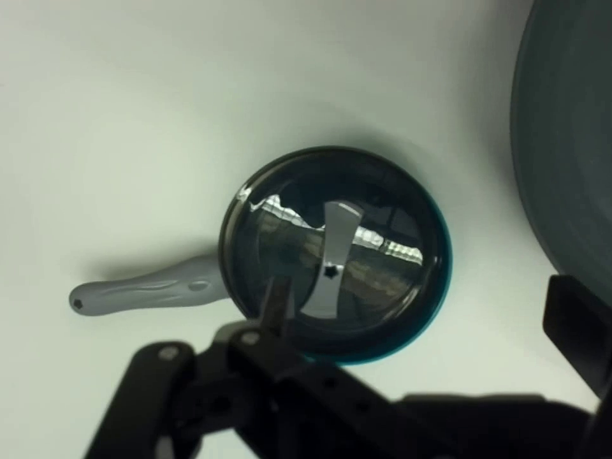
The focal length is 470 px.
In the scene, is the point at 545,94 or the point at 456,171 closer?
the point at 545,94

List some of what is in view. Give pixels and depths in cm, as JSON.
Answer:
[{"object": "grey pan handle", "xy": [150, 290], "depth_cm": 25.9}, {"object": "lid", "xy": [389, 275], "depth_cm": 24.1}]

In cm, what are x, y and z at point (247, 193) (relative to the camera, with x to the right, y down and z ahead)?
(-3.0, -1.8, 24.1)

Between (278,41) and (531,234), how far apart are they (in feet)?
0.55

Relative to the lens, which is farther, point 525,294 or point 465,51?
point 525,294

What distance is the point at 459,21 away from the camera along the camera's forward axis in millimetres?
226

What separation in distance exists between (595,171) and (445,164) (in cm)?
7.3

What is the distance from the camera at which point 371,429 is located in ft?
0.26

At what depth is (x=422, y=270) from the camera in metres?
0.24

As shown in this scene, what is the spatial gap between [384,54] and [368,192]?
0.230 feet

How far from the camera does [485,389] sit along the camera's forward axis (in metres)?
0.27

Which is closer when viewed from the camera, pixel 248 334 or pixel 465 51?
pixel 248 334

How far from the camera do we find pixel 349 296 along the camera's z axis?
24.6 centimetres

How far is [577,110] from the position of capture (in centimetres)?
22.1

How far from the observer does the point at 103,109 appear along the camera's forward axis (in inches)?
10.41

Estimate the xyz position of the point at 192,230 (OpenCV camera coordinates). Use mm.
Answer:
(-66, 1, 274)

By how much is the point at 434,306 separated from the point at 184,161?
157 millimetres

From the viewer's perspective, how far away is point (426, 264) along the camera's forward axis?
234mm
